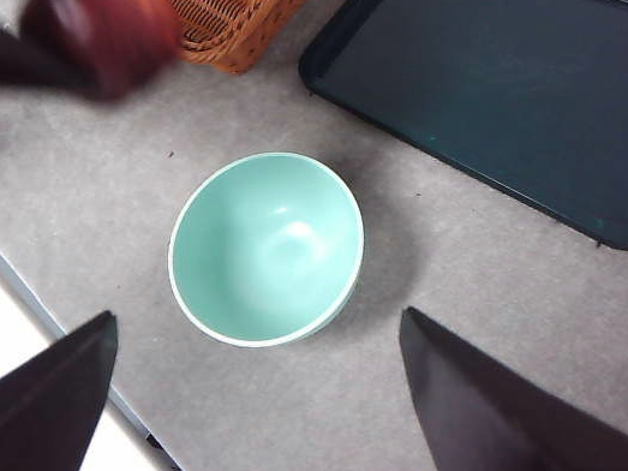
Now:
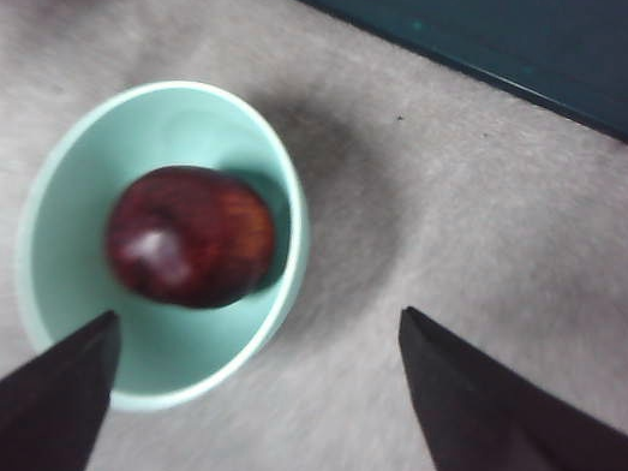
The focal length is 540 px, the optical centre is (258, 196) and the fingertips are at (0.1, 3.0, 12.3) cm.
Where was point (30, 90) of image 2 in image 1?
[150, 153]
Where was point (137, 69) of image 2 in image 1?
[234, 146]
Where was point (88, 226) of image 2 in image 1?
[202, 243]
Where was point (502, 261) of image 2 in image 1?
[480, 288]
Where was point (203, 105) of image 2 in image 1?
[297, 168]
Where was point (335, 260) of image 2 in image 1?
[370, 281]
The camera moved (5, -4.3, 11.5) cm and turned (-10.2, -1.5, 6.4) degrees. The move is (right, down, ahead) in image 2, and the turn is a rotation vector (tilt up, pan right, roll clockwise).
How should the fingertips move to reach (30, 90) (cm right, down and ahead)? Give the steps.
In image 1: (150, 153)
Lens distortion: small
Without the rotation = (150, 153) rotated by (10.2, 1.5, -6.4) degrees = (152, 67)
Disparity in x = 152 - 30 = 122 px
Pixels from centre = 152 - 258 = -106 px
Depth = (focal length * move right - pixels from centre * move ahead) / disparity = (540 * 5 - (-106) * 11.5) / 122 = (2700 - (-1219)) / 122 = 3919 / 122 = 32.1 cm
Right of the camera: about -13.4 cm
Down from the camera: about -6.3 cm
Offset = (right, down, depth) - fingertips = (-13.4, -6.3, 32.1) - (0.1, 3.0, 12.3) = (-13.5, -9.3, 19.8) cm
Would the fingertips close on that exact spot? no
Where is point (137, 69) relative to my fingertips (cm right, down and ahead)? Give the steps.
In image 1: (234, 146)
Lens distortion: small
Without the rotation = (234, 146) rotated by (10.2, 1.5, -6.4) degrees = (237, 49)
Disparity in x = 237 - 137 = 100 px
Pixels from centre = 237 - 258 = -21 px
Depth = (focal length * move right - pixels from centre * move ahead) / disparity = (540 * 5 - (-21) * 11.5) / 100 = (2700 - (-241.5)) / 100 = 2941.5 / 100 = 29.4 cm
Right of the camera = (x - centre x) * depth / focal length = (137 - 258) * 29.4 / 540 = -6.6 cm
Down from the camera = (y - centre y) * depth / focal length = (69 - 196) * 29.4 / 540 = -6.9 cm
Offset = (right, down, depth) - fingertips = (-6.6, -6.9, 29.4) - (0.1, 3.0, 12.3) = (-6.7, -9.9, 17.1) cm
Would the fingertips close on that exact spot? no
